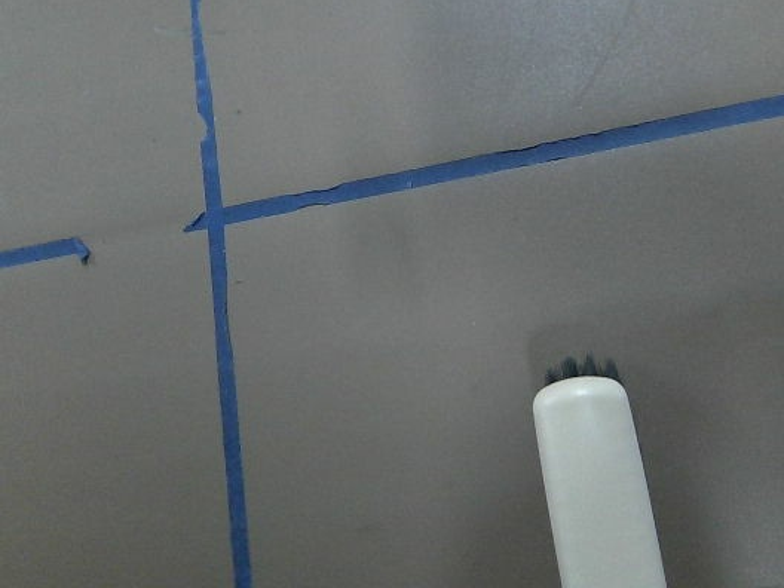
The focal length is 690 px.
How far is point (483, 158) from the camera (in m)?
0.355
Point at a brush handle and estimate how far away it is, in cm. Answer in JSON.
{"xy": [591, 468], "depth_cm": 27.3}
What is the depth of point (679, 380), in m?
0.322
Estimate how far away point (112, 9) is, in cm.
41.3
